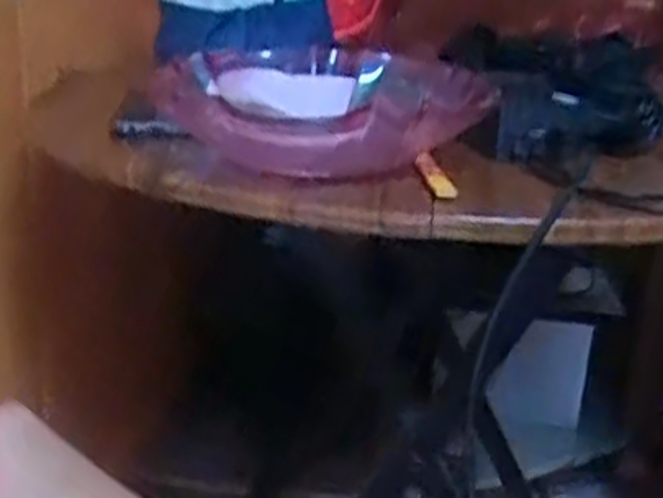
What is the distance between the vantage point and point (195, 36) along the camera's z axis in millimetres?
1093

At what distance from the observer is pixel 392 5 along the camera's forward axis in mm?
1653

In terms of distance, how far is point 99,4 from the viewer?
4.288 ft

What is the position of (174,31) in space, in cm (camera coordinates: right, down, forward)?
(-18.8, -26.0, 111.7)

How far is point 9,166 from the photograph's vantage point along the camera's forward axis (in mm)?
907

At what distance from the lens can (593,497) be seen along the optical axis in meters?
1.583

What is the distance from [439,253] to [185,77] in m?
0.254

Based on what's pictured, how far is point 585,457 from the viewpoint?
1.604 metres

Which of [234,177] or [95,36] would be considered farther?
[95,36]

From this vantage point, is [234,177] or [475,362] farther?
[475,362]

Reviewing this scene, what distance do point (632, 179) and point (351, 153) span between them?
0.240m

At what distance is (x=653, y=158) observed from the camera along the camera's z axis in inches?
29.17

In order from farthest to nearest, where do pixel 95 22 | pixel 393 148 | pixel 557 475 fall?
pixel 557 475 → pixel 95 22 → pixel 393 148

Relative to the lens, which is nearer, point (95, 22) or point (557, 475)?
point (95, 22)

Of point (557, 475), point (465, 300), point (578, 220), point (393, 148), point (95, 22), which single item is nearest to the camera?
point (578, 220)

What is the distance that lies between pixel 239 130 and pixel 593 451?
1153mm

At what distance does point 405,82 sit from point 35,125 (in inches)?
13.96

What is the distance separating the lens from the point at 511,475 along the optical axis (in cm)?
138.7

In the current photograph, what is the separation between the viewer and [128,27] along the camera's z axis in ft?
4.307

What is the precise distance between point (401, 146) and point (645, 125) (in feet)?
0.855

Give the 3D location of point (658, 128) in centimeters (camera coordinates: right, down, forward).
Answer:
(27.7, -10.2, 80.2)

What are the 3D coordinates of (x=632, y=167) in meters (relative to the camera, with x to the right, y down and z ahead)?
(0.230, -0.062, 0.725)

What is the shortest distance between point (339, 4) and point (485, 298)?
104.5cm
